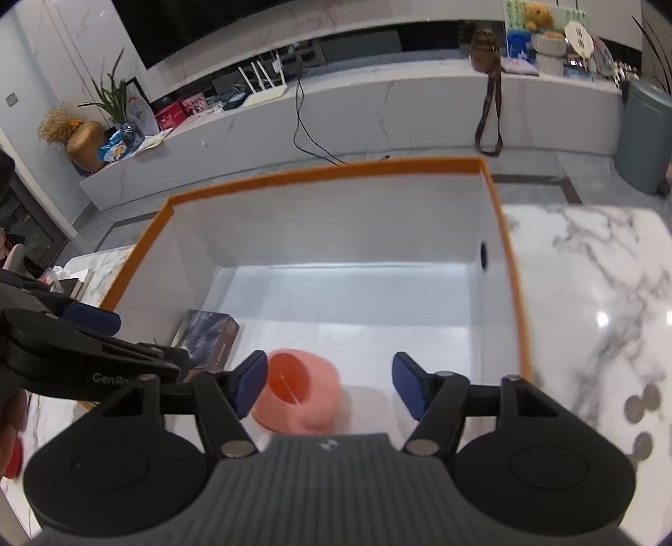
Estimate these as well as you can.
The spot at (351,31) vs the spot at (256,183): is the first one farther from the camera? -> Yep.
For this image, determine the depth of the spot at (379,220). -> 0.25 m.
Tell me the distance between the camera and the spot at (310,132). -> 1.16 m.
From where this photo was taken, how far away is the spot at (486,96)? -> 0.86 m.
